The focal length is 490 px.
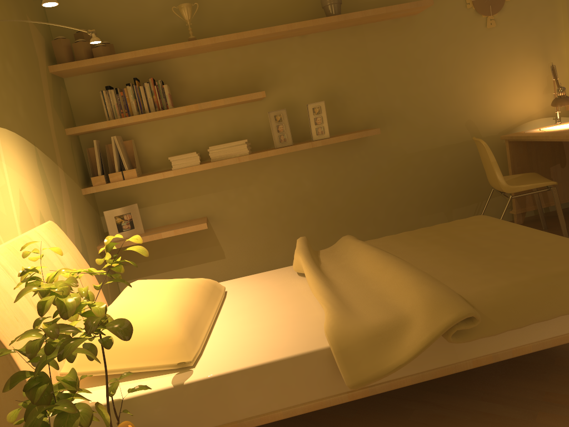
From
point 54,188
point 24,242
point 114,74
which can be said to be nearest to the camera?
point 24,242

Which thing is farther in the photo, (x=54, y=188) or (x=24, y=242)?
(x=54, y=188)

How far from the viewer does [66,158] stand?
310 centimetres

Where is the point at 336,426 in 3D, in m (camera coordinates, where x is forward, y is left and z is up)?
(1.84, -0.19, -0.80)

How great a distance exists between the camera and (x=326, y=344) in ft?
5.45

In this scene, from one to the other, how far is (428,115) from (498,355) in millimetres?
2481

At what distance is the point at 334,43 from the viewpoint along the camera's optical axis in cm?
366

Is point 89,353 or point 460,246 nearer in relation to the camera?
point 89,353

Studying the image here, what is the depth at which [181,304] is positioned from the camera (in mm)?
1951

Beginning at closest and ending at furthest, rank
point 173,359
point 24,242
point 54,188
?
point 173,359 → point 24,242 → point 54,188

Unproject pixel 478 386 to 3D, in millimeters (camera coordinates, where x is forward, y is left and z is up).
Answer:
(1917, -753, -671)

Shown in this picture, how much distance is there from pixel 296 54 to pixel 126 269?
203cm

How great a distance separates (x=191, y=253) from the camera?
3.73m

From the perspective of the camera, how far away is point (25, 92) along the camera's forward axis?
2.63 metres

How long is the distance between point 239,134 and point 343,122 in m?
0.80

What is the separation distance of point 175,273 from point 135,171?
0.87 m

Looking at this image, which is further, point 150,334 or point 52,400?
point 150,334

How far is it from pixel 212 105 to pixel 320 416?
214 cm

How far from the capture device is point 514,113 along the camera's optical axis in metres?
3.94

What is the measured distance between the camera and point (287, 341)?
174 cm

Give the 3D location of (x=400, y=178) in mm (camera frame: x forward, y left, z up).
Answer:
(3882, -913, 278)

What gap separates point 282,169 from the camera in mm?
3739

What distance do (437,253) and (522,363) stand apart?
1.85 feet
